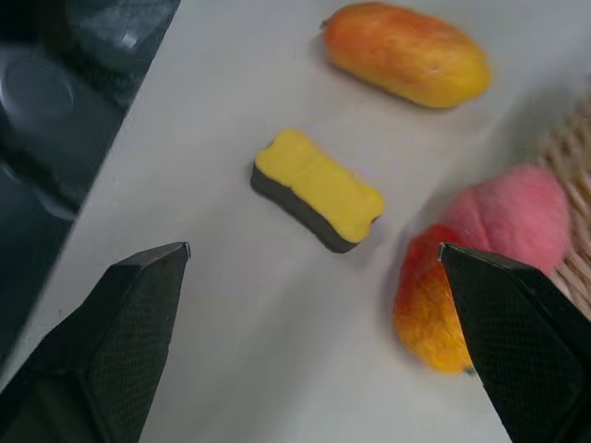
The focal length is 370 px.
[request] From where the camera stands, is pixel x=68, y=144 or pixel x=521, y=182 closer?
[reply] pixel x=521, y=182
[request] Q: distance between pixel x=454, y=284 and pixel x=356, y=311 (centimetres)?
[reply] roughly 9.7 cm
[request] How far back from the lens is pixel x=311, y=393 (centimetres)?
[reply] roughly 16.8 cm
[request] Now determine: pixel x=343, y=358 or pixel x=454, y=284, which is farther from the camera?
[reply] pixel x=343, y=358
